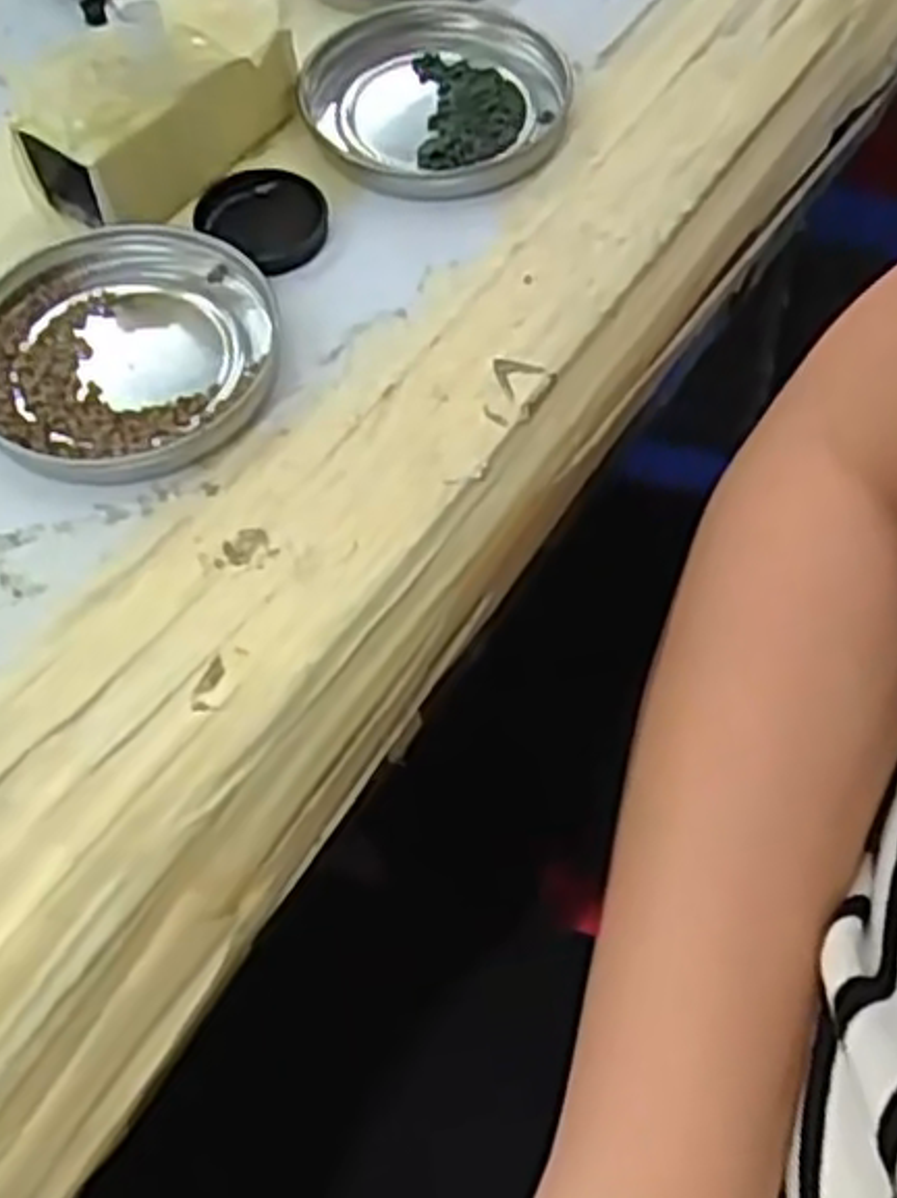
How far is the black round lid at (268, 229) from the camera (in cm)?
35.5
